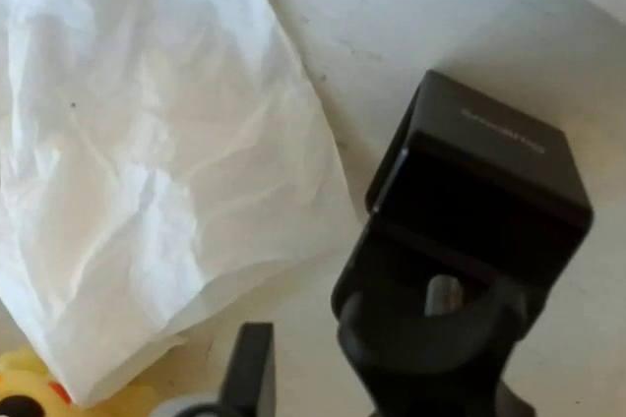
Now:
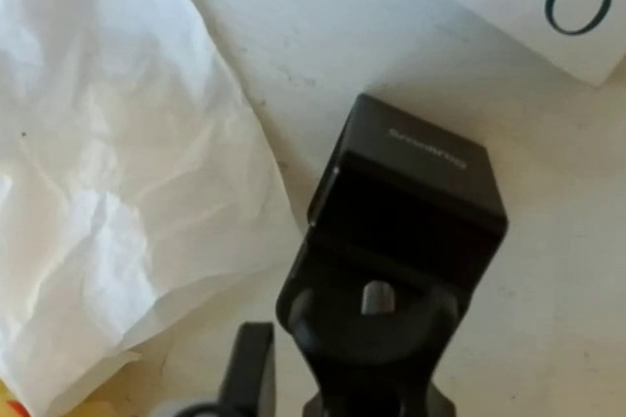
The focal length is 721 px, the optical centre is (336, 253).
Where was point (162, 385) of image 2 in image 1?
[207, 371]
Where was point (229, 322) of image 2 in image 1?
[277, 310]
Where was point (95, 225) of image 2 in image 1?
[144, 203]
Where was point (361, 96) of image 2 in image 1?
[430, 73]
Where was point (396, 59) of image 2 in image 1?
[470, 33]
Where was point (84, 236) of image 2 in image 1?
[131, 215]
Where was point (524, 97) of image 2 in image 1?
[610, 78]
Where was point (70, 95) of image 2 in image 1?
[122, 65]
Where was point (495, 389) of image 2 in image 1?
[559, 393]
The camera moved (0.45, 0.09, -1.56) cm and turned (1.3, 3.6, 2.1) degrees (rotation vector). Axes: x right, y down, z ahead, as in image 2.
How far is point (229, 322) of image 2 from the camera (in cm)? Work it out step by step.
Same point in image 1: (277, 310)
Lens distortion: small
With the camera's turn undone = (277, 310) rotated by (-1.3, -3.6, -2.1) degrees = (233, 330)
Shift in y = 330 - 322 = 8 px, too small to triangulate
Depth by eye ≈ 28.4 cm
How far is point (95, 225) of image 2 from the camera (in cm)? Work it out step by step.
Same point in image 1: (144, 203)
Lens distortion: small
With the camera's turn undone = (144, 203) rotated by (-1.3, -3.6, -2.1) degrees = (93, 227)
Shift in x = 93 - 95 = -2 px, too small to triangulate
Depth by eye ≈ 22.0 cm
